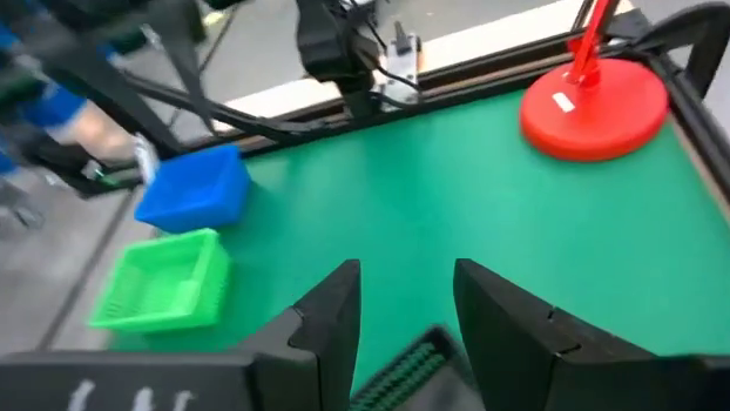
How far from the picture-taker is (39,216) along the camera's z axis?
2746 mm

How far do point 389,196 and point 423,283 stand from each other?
133mm

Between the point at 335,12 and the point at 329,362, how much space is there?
1.613 feet

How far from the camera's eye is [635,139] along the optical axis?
38.8 centimetres

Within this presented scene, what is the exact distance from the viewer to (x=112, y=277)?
1.714 feet

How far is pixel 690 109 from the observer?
1.276 feet

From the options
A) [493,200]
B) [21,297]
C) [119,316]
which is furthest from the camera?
[21,297]

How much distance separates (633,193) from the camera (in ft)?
1.233

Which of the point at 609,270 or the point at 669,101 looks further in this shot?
the point at 669,101

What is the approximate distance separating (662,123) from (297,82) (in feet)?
1.925

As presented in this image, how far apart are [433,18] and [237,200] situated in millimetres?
2066

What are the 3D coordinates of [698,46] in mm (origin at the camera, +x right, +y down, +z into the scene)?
(388, -185, 434)

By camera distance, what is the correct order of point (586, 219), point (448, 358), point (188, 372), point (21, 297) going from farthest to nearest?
point (21, 297) > point (586, 219) > point (448, 358) > point (188, 372)

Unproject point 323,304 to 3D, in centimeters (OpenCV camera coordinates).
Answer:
(-0.8, 2.0, 7.5)

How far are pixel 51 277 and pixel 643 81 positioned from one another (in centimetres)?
284.6

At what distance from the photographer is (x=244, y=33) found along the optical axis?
10.395 ft

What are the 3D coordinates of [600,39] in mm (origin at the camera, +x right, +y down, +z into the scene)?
(239, -168, 380)

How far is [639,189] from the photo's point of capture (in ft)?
1.232

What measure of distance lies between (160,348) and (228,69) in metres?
2.733

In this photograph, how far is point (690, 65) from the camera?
44.0cm

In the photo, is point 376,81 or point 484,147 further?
point 376,81

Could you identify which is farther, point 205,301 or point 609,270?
point 205,301

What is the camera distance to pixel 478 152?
1.580 feet
